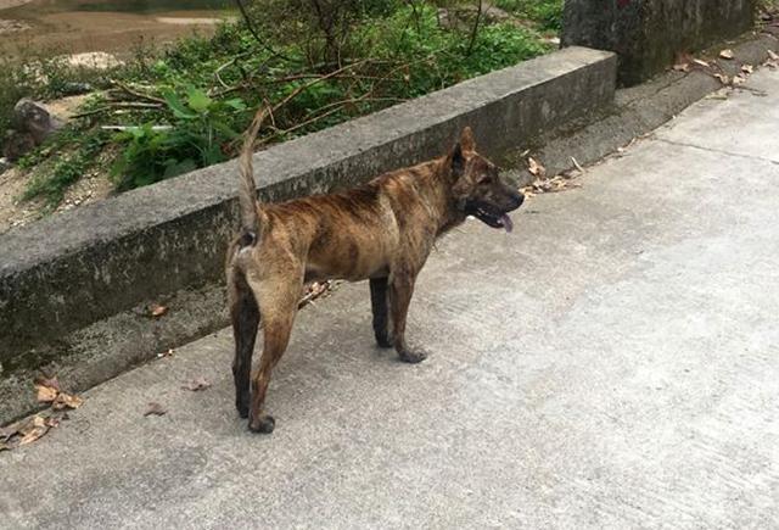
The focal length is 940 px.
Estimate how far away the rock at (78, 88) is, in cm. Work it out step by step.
Opposite edges: (62, 88), (94, 88)
Real size ≈ 31.4 cm
Size in pixels = 94 - 62 = 32 px
Depth = focal length · real size / size in pixels = 940 · 31.4 / 32 = 922.4 cm
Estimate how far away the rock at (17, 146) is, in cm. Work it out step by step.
Opposite edges: (3, 146), (36, 146)
Real size ≈ 27.8 cm
Size in pixels = 36 - 3 = 33 px
Depth = focal length · real size / size in pixels = 940 · 27.8 / 33 = 791.9 cm
